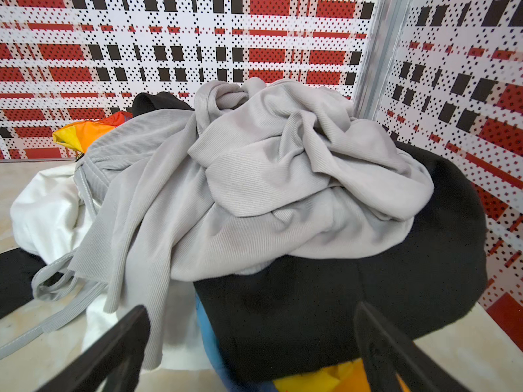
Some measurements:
Input: Would a 14 millimetres advance of the TCP along its approach vector fall short of the cloth seen at <280, 314>?
Output: yes
Input: Would a 49 millimetres advance of the TCP along its approach vector fall short of the white garment seen at <52, 221>?
Output: yes
Input: In this wrist-cam shot, is the white garment seen at <52, 221> right of the fingers?
Output: no
Input: What's the sideways correction so the jaws line up with the cloth seen at <280, 314>? (in mm) No need to be exact.
Output: right: 17 millimetres
